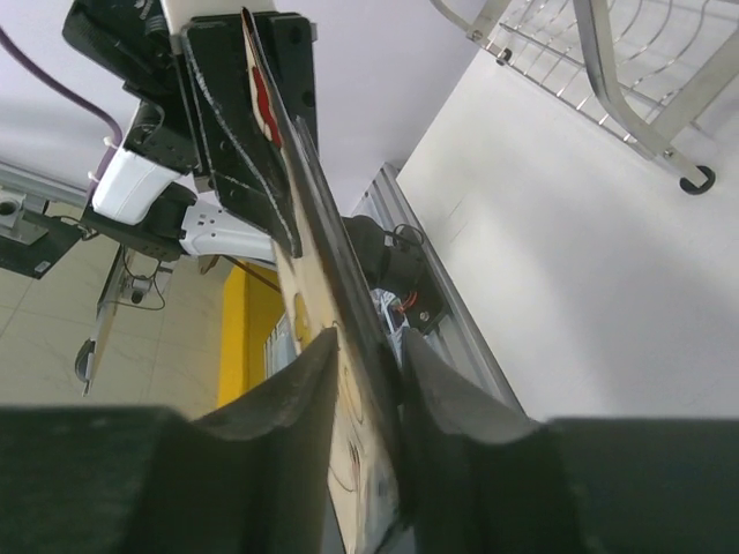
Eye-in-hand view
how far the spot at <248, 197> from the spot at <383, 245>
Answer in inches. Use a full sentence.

Taking depth into account, the spot at <248, 197> and the spot at <383, 245> are 14.5 in apart.

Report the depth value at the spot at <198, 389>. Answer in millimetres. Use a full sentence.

Measured from the camera, the spot at <198, 389> is 2300 mm away.

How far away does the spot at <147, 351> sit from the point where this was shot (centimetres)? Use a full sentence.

The camera sees the spot at <147, 351> at a depth of 229.4 cm.

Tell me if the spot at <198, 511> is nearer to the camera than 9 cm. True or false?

true

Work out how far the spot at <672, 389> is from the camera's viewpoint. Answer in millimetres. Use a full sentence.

Relative to the camera, the spot at <672, 389> sits at a depth of 338 mm.

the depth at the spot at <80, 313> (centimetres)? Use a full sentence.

Relative to the camera, the spot at <80, 313> sits at a depth of 206.6 cm.

